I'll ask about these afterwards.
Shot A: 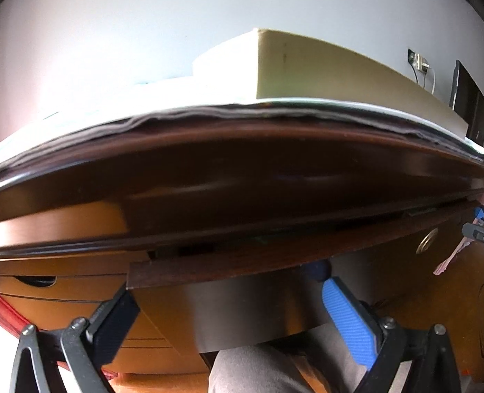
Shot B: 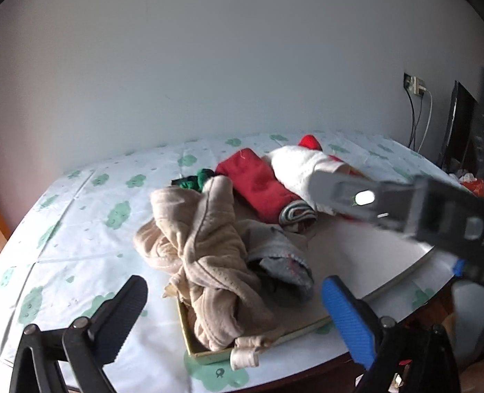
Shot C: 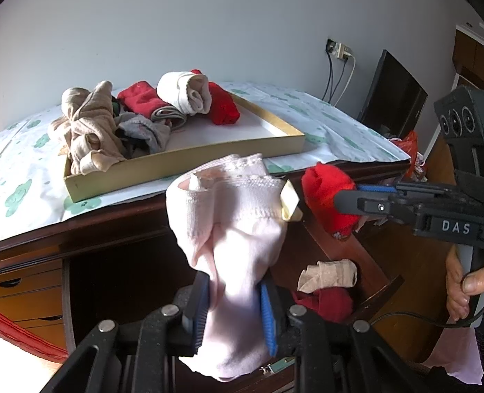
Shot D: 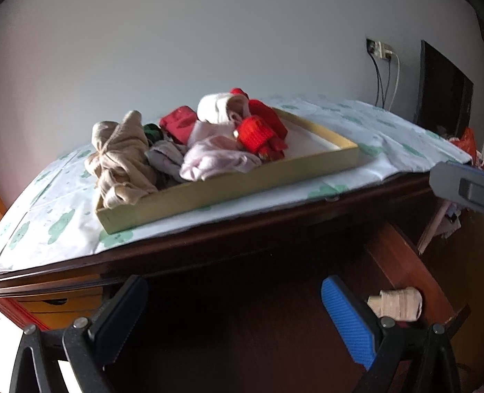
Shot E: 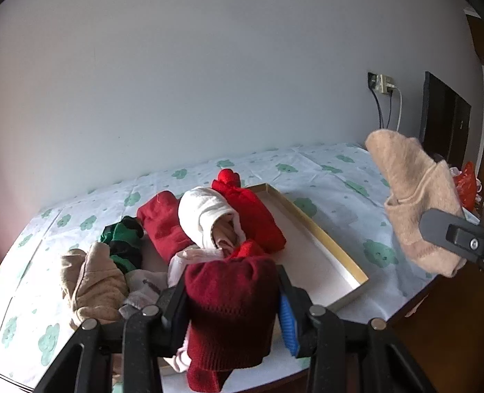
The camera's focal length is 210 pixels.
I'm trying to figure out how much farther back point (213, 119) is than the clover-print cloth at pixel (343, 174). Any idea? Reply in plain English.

Looks like 0.100 m.

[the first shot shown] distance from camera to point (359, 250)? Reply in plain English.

0.093 m.

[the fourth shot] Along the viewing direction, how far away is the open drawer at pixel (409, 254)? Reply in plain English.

Depth: 0.224 m.

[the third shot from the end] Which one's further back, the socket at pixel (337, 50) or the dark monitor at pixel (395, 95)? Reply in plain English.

The dark monitor is further away.

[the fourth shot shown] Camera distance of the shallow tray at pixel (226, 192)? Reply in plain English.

Approximately 0.205 m.

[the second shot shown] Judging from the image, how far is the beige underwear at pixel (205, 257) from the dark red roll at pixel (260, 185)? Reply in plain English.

My estimate is 0.152 m.

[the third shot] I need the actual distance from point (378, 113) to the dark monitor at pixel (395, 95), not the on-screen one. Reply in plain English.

Straight line: 0.199 m.

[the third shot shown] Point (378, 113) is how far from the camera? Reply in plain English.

Around 0.916 m.

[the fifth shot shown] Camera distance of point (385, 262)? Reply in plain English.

It's roughly 0.228 m from the lens.

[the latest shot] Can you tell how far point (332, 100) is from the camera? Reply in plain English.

It's about 0.645 m away.

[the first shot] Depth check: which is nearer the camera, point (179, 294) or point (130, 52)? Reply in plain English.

That would be point (179, 294).

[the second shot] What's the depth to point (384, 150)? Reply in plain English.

The depth is 0.535 m.

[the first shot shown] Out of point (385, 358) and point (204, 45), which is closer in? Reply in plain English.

Going with point (385, 358).

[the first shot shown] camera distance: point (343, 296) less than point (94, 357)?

No

